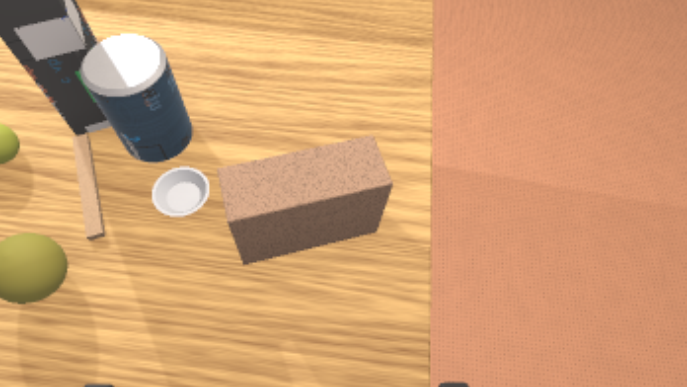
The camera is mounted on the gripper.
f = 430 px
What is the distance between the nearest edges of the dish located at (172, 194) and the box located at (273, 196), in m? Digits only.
0.029
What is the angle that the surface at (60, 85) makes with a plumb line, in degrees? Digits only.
0
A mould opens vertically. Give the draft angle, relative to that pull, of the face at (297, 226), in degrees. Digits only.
0
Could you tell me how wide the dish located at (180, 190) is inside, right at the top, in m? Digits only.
0.050
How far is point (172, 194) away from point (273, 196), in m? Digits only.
0.152
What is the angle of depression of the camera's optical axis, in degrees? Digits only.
60
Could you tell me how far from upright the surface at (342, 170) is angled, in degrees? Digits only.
90
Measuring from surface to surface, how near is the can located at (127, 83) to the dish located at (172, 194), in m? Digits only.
0.021
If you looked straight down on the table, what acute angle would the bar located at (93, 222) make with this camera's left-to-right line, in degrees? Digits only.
68
